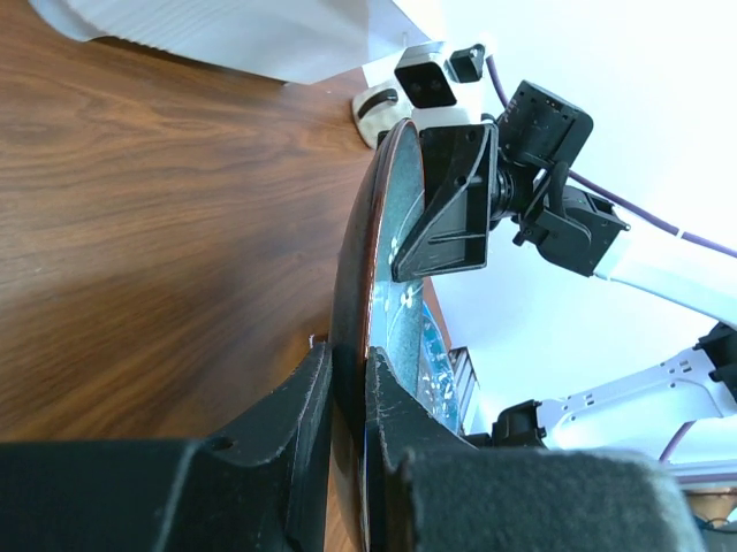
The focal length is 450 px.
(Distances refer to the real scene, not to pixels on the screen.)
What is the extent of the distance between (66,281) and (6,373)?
5.0cm

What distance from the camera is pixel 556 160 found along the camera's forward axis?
37.7 centimetres

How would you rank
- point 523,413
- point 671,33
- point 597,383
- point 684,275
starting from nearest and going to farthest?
point 684,275 → point 523,413 → point 671,33 → point 597,383

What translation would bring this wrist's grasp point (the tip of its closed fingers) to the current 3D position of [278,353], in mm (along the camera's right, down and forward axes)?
(-69, 34, 205)

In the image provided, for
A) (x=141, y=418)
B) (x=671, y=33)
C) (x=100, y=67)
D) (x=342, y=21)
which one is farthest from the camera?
(x=671, y=33)

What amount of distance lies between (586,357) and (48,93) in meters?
0.831

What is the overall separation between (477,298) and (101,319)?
0.701 metres

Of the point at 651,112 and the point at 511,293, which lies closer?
the point at 651,112

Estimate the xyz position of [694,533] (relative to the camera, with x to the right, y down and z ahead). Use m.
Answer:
(0.022, 0.017, 0.030)

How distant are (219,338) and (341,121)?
40.0 cm

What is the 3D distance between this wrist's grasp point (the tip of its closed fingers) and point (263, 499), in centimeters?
10.0

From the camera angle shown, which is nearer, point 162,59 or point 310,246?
point 162,59

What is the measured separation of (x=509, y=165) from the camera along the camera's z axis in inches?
15.17

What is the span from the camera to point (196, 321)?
0.286 meters

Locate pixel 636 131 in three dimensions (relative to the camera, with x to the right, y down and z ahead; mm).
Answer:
(404, -230, 690)

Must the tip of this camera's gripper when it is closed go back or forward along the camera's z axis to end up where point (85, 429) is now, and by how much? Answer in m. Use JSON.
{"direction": "forward", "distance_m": 0.059}

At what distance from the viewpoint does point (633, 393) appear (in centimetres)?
48.9

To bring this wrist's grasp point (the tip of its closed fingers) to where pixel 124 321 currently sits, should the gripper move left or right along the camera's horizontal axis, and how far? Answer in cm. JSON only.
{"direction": "left", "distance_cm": 12.7}

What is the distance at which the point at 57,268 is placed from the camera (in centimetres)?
21.5

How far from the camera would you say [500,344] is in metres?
0.855

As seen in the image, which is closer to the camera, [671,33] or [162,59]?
[162,59]

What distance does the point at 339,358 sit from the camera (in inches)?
5.23

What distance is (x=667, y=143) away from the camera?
0.679 metres

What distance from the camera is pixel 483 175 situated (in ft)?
1.018

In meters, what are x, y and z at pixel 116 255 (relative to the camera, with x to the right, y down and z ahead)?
(-0.143, -0.013, 0.246)

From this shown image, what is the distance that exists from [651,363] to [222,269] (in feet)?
2.482
